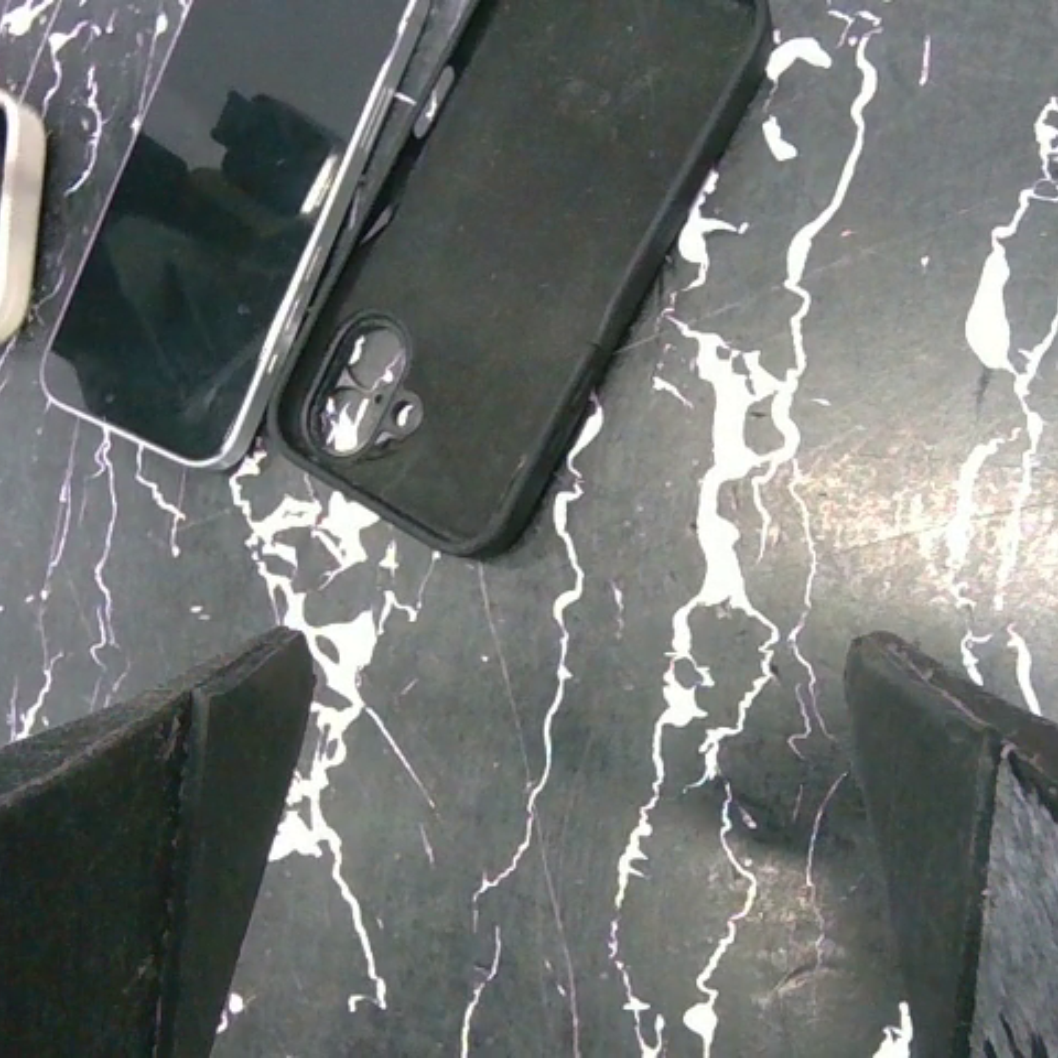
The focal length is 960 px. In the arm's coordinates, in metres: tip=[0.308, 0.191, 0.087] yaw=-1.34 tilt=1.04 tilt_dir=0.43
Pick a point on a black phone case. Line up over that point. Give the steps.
Black phone case: pixel (521, 225)
Going straight down, the gripper lands at: (688, 655)
Gap right in the picture ≈ -0.038 m
Gap up in the picture ≈ 0.104 m
Picture right, in the arm's axes = (cos(yaw), sin(yaw)) = (cos(-1.34), sin(-1.34)) = (0.229, -0.973)
Picture up, in the arm's axes = (-sin(yaw), cos(yaw)) = (0.973, 0.229)
Move = gap right · picture right + gap up · picture up = -0.038 · (0.229, -0.973) + 0.104 · (0.973, 0.229) = (0.092, 0.061) m
New position = tip + move = (0.308, 0.191) + (0.092, 0.061) = (0.400, 0.252) m
Distance to move = √(0.092² + 0.061²) = 0.110 m
Lined up to begin with (within 0.02 m)? 0.110 ≥ 0.02, so no
